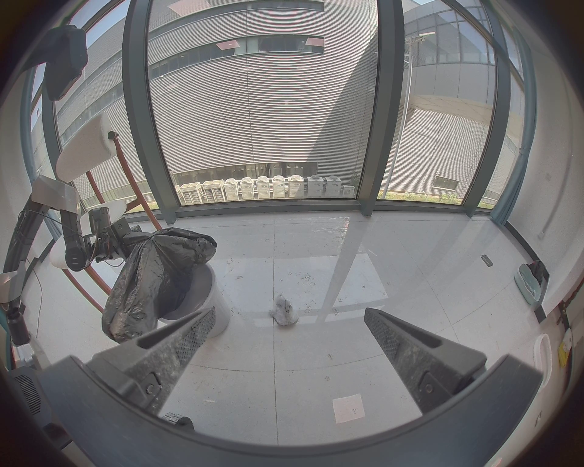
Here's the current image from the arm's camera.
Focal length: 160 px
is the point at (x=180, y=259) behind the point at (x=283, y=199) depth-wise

No

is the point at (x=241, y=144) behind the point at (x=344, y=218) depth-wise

No

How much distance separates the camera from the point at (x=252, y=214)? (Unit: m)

1.080

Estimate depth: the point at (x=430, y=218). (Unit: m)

1.107

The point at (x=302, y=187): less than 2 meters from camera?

Yes

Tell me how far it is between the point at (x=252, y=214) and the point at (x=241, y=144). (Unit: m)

0.474

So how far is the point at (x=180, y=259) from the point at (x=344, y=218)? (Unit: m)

0.987

